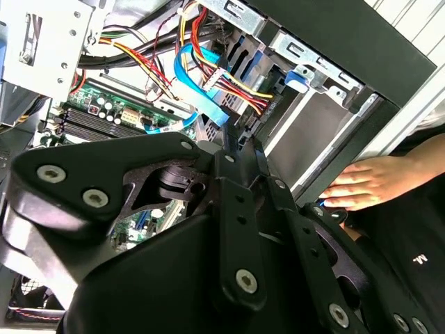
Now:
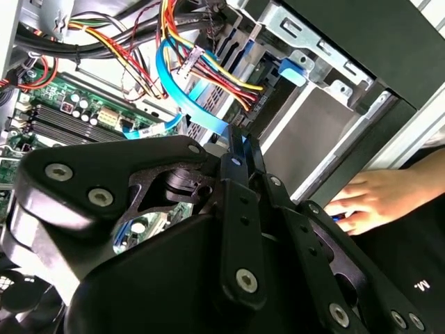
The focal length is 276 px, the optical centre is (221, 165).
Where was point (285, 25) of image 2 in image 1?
[290, 48]
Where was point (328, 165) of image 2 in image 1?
[327, 155]
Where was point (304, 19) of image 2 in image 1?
[305, 43]
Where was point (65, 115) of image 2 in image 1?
[92, 116]
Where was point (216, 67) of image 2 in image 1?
[234, 82]
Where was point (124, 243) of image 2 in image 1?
[145, 227]
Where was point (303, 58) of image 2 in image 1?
[305, 70]
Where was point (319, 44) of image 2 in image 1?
[318, 60]
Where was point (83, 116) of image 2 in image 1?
[108, 117]
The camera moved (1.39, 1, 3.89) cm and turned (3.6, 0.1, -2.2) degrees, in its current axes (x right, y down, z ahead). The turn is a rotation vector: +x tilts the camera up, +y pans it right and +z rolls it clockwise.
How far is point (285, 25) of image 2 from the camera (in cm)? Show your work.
Match in image 1: (290, 48)
Lens distortion: small
Corrected for the turn = (290, 48) rotated by (-3.6, -0.1, 2.2) degrees = (292, 71)
Shift in y = 71 - 25 = 46 px
Pixels from centre = 71 - 165 = -94 px
Depth = (focal length * move down - pixels from centre * move ahead) / shift = (276 * 1 - (-94) * 3.89) / 46 = (276 - (-365.66)) / 46 = 641.66 / 46 = 13.9 cm
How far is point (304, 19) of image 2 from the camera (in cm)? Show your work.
Match in image 1: (305, 43)
Lens distortion: small
Corrected for the turn = (305, 43) rotated by (-3.6, -0.1, 2.2) degrees = (307, 66)
Shift in y = 66 - 19 = 47 px
Pixels from centre = 66 - 165 = -99 px
Depth = (focal length * move down - pixels from centre * move ahead) / shift = (276 * 1 - (-99) * 3.89) / 47 = (276 - (-385.11)) / 47 = 661.11 / 47 = 14.1 cm
